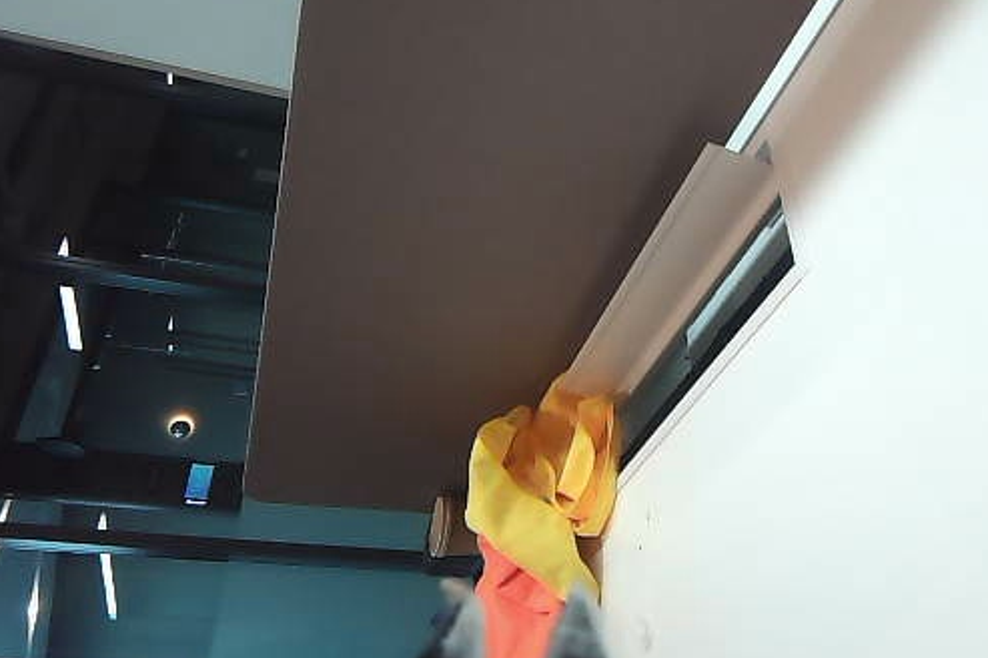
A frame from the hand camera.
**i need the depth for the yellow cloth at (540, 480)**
roughly 36.7 in

